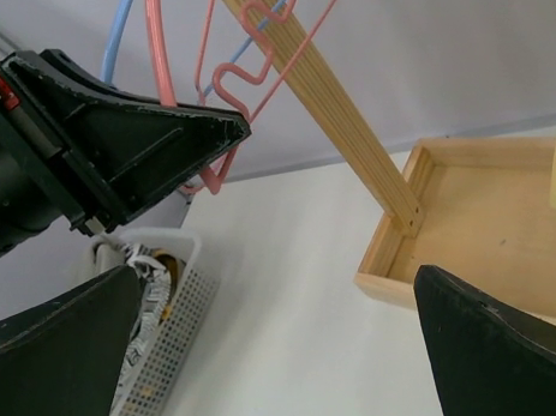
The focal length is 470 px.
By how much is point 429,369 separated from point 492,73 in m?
0.39

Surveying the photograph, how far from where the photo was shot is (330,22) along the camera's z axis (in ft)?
2.06

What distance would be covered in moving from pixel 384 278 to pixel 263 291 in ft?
0.82

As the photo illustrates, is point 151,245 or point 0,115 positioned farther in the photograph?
point 151,245

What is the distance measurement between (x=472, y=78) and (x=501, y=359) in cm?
62.5

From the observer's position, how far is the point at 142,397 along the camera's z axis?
2.329 ft

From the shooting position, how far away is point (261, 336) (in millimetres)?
719

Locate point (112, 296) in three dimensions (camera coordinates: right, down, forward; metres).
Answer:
(-0.045, 0.024, 0.127)

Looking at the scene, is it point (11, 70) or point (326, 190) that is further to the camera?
point (326, 190)

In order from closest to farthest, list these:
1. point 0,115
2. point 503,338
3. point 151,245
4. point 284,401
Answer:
point 503,338
point 0,115
point 284,401
point 151,245

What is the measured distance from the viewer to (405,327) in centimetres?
58.5

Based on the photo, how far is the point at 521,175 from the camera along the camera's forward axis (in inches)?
23.73

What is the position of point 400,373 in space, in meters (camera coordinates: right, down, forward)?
(0.146, 0.198, 0.555)

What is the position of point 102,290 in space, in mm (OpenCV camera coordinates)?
(-45, 21, 122)

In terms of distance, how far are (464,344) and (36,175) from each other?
0.21 m

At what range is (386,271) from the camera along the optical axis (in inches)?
24.92

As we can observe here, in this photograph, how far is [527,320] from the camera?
0.327 feet

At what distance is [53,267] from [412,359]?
67.4 centimetres

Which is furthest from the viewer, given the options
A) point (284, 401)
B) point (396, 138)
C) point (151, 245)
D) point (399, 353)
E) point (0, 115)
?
point (151, 245)

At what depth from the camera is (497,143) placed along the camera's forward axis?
604 mm

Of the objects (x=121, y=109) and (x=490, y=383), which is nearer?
(x=490, y=383)

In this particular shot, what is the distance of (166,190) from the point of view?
260mm

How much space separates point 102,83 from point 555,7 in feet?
1.69
